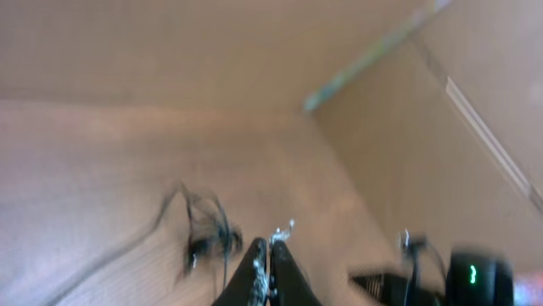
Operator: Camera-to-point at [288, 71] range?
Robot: I'd estimate 0.771m.
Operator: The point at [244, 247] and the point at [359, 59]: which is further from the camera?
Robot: The point at [359, 59] is farther.
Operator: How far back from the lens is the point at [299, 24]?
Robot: Close to 0.605m.
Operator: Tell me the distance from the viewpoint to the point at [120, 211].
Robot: 0.429m or so.
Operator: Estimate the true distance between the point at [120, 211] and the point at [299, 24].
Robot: Estimated: 0.511m.
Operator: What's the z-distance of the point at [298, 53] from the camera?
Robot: The point at [298, 53] sits about 0.708m away.
